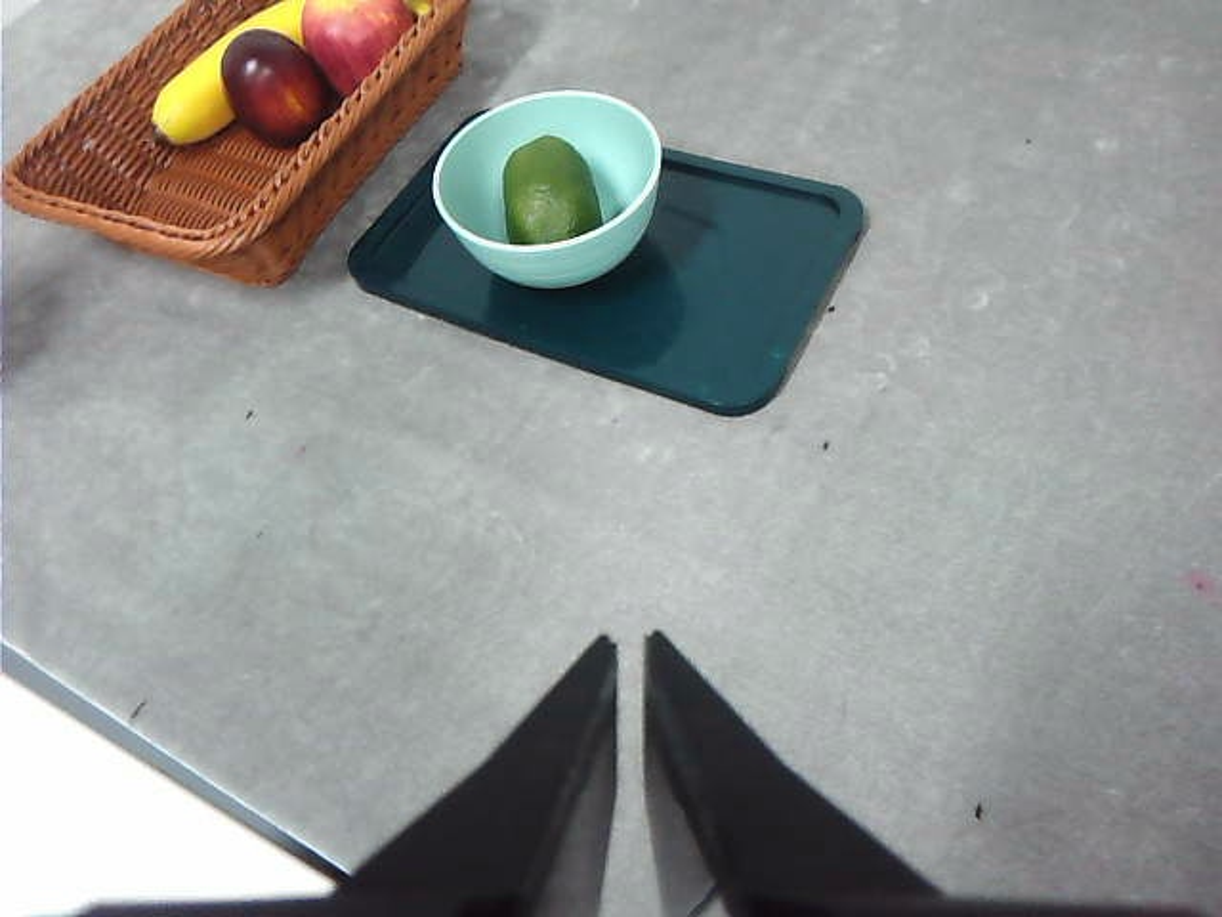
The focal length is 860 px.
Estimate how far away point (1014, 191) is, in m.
0.480
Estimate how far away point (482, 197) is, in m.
0.465
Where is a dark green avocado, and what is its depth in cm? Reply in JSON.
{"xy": [550, 188], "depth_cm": 44.0}
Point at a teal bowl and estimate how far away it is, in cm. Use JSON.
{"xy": [575, 258], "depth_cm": 42.6}
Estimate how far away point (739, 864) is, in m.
0.069
